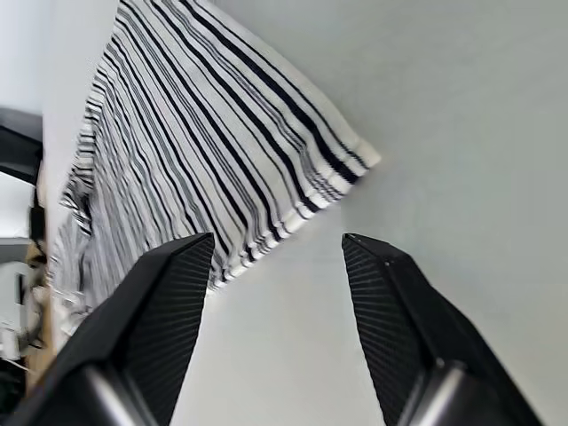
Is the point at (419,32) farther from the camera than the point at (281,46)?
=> no
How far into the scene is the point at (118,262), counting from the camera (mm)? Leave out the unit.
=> 276
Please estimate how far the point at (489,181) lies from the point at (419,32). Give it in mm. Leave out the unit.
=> 62
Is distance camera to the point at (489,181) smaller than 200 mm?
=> yes
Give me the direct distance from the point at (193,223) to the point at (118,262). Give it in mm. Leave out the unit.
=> 144
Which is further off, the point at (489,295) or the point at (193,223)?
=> point at (193,223)
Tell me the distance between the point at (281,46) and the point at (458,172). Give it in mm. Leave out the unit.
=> 107
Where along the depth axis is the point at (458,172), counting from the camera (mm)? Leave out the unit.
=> 90
